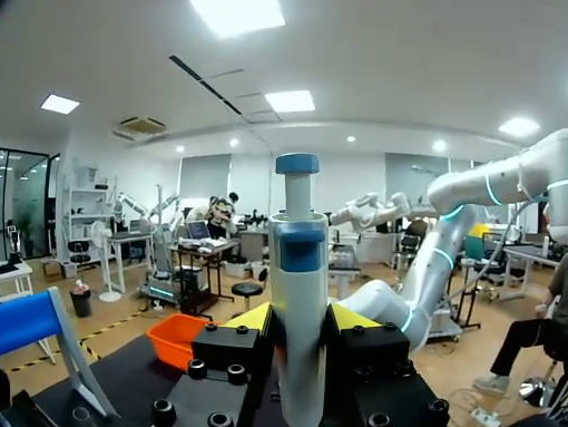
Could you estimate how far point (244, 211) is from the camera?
5436 millimetres

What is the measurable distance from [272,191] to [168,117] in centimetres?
280.9

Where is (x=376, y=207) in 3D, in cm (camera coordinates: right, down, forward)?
(104.9, -6.5, 253.4)

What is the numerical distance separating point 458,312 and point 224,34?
10.972 ft

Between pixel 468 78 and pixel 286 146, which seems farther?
pixel 286 146

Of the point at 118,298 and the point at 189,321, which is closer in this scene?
the point at 189,321

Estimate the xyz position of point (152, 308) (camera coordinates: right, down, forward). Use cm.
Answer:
(-153.3, 107.3, 226.0)

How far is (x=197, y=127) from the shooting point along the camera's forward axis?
3943 mm

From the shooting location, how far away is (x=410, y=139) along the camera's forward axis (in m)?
3.83

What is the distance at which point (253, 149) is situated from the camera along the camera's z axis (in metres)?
5.21

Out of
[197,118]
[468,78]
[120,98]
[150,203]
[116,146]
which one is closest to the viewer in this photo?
[468,78]

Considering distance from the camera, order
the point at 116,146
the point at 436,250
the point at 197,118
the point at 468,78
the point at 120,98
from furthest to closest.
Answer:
the point at 116,146 → the point at 197,118 → the point at 120,98 → the point at 468,78 → the point at 436,250

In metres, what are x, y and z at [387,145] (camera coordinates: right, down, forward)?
(2.107, -1.415, 4.415)

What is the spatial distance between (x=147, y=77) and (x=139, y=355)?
2.77 meters

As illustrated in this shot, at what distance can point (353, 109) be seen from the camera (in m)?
3.12

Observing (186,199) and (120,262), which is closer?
(120,262)

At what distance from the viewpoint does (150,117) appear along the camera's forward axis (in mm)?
3208

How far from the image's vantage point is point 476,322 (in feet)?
5.71

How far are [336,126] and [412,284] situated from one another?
3615 mm

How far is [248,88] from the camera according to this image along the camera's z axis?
103.08 inches

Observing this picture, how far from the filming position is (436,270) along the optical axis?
0.42 m

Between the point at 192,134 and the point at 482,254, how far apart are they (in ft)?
15.66

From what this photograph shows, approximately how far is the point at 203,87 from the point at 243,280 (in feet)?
9.39
